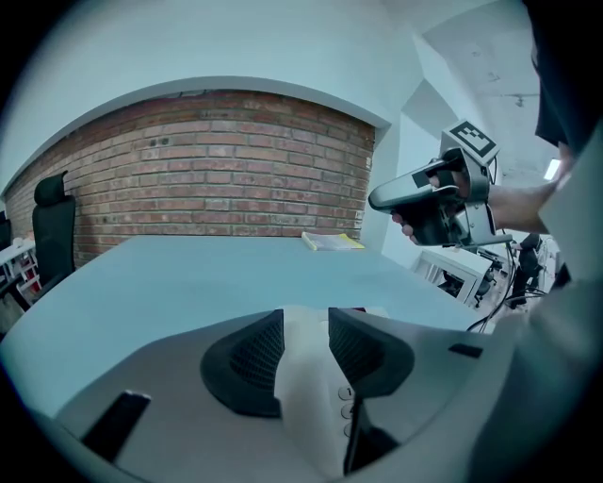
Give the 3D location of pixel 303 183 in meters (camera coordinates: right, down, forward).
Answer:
(0.001, -0.275, 0.664)

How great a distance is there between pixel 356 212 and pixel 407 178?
692 mm

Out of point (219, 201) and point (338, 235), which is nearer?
point (219, 201)

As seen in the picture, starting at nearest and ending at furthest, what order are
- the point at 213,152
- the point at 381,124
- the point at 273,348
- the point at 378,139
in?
the point at 273,348 → the point at 213,152 → the point at 381,124 → the point at 378,139

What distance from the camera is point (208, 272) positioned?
0.35 meters

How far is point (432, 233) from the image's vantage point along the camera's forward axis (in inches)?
6.21

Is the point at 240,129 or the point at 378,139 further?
the point at 378,139

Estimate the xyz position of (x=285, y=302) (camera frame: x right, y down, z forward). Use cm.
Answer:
(-3.8, 13.4, 29.0)

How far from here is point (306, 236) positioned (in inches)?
27.50

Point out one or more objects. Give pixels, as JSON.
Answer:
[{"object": "handset", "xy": [309, 401]}]

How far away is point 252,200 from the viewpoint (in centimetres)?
62.0

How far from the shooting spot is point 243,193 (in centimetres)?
59.9

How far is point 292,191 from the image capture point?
2.172ft

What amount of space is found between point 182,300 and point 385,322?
357 mm

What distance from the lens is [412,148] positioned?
1.821 feet

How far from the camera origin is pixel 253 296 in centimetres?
29.3

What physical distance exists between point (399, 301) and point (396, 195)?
0.30 m

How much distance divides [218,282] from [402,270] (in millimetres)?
616
